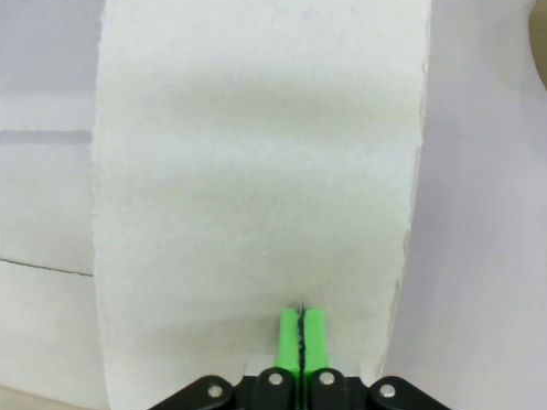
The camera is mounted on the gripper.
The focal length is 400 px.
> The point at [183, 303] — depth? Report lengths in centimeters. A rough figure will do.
Looks like 14 cm.
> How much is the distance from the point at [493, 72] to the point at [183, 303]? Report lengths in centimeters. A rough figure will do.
Roughly 25 cm in a straight line.
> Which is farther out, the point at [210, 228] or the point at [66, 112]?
The point at [66, 112], I'd say.
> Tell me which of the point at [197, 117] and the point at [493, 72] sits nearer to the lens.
The point at [197, 117] is closest.
